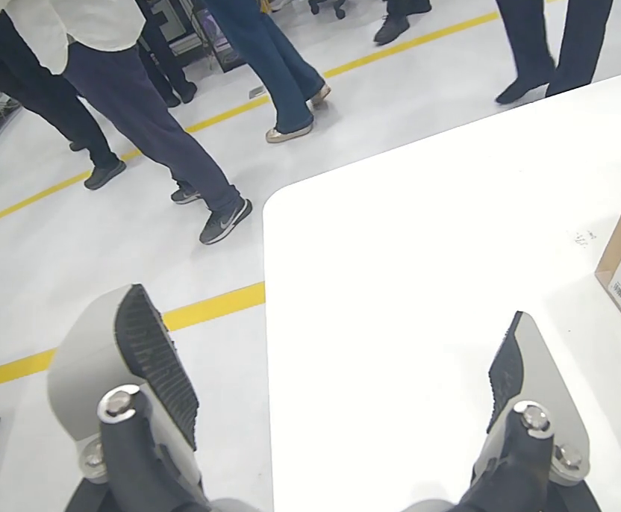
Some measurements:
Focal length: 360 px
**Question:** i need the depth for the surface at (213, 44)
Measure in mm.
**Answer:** 2562

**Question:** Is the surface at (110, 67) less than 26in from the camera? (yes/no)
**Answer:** No

